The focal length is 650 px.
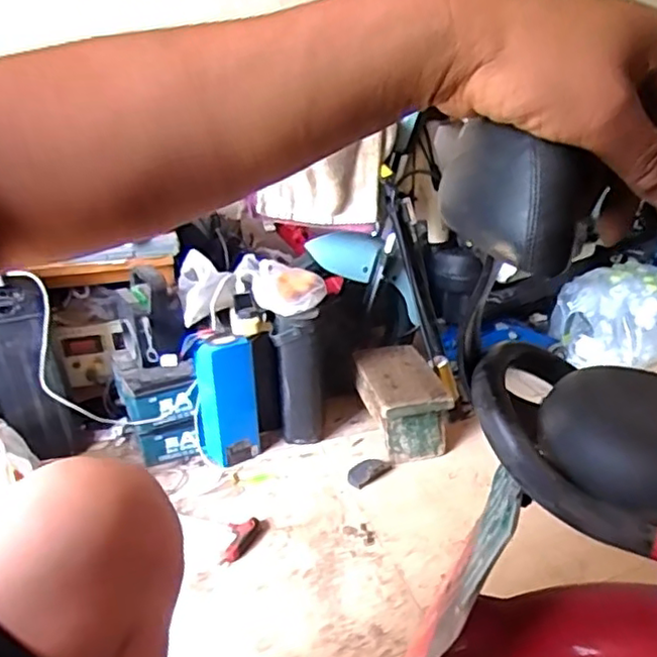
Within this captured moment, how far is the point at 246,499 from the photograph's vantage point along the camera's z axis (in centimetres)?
128.9

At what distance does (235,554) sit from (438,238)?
944 millimetres

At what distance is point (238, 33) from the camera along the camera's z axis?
1.032 feet

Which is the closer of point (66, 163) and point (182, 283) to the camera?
point (66, 163)

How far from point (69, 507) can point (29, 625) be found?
77mm

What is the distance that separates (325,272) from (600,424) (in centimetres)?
122.4

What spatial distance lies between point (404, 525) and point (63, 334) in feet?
2.754

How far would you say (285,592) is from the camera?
104.6cm

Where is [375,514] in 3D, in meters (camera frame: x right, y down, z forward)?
(0.094, 0.362, 1.223)

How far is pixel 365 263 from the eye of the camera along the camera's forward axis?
1557 mm

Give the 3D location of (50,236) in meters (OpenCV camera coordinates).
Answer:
(-0.129, -0.041, 0.332)

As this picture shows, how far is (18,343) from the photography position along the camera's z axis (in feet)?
4.422

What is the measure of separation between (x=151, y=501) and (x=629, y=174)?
1.225 feet

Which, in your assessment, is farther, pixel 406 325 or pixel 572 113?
pixel 406 325

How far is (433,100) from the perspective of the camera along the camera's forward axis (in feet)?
1.042

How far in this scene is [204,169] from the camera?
1.079 ft

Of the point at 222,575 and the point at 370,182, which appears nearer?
the point at 222,575

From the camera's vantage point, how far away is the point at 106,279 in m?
1.474

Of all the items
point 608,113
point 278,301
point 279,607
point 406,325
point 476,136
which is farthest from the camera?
point 406,325

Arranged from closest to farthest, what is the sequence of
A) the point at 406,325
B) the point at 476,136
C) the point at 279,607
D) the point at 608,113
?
1. the point at 608,113
2. the point at 476,136
3. the point at 279,607
4. the point at 406,325

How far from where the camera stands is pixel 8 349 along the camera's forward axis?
134.8cm

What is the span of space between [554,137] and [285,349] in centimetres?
110.9

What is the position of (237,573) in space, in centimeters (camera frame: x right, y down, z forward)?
(-15.3, 42.1, 109.2)
